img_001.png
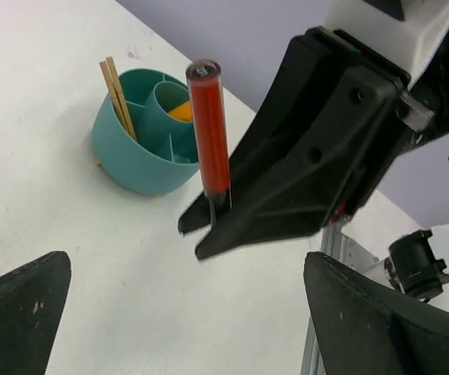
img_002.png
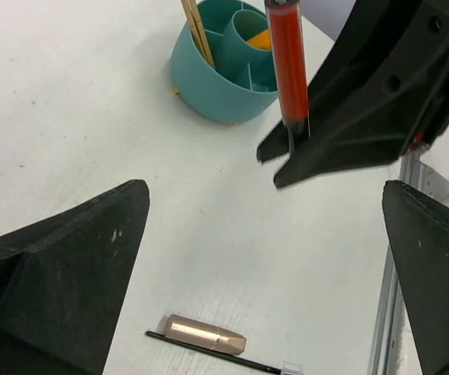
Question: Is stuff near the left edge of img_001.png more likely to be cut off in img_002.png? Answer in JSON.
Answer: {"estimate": "no"}

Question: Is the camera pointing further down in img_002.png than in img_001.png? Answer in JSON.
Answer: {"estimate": "yes"}

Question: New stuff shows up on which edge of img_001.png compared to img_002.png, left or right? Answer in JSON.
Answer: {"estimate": "right"}

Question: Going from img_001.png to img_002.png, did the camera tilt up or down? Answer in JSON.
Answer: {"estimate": "down"}

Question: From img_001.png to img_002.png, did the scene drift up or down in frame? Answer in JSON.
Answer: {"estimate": "up"}

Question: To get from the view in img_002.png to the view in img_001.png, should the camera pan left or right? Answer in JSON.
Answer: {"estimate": "right"}

